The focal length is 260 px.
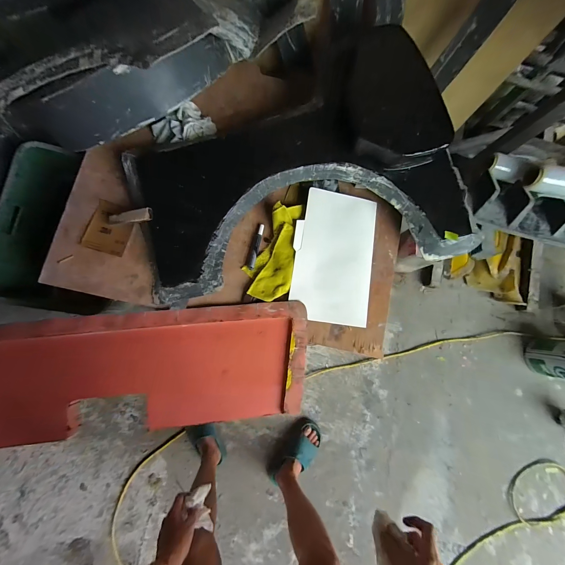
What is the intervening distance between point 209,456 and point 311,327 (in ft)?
2.079

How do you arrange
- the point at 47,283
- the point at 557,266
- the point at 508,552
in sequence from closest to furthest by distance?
the point at 47,283, the point at 508,552, the point at 557,266

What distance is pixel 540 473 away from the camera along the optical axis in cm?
114.5

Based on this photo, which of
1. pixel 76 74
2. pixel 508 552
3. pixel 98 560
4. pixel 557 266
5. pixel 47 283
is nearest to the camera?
pixel 76 74

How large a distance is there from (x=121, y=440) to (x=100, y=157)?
40.90 inches

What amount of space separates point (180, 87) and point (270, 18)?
33.4 cm

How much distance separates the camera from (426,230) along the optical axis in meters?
0.710

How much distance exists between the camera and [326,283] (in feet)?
2.341

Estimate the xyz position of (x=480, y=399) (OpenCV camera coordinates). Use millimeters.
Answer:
(887, 526, 1165)

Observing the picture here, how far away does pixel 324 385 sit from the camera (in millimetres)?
1121

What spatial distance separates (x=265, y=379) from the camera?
2.244ft

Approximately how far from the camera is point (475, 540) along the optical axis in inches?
41.69

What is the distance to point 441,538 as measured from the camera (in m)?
1.058

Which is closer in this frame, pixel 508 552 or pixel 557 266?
pixel 508 552

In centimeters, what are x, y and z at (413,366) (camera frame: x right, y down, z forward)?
(58.5, 37.7, 116.5)

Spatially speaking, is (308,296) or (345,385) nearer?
(308,296)

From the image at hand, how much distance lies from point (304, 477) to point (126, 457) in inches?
27.81

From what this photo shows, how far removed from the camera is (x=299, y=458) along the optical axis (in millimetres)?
986

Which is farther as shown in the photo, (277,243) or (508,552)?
(508,552)

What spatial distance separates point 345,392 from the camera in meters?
1.124

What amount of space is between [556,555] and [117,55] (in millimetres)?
2267

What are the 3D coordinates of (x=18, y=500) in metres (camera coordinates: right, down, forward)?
(-0.990, 0.816, 0.976)

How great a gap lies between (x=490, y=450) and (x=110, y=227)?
171.3 cm
